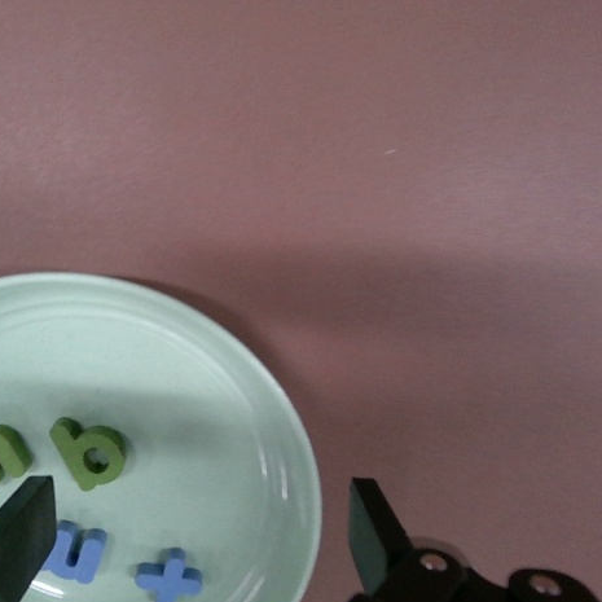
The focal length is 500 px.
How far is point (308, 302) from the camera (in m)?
0.211
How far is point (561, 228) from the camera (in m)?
0.207
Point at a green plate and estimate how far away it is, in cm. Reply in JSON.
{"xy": [26, 350], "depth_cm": 20.8}
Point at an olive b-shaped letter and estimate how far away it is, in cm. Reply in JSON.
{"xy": [92, 452], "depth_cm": 21.5}
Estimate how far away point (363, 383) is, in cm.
21.9
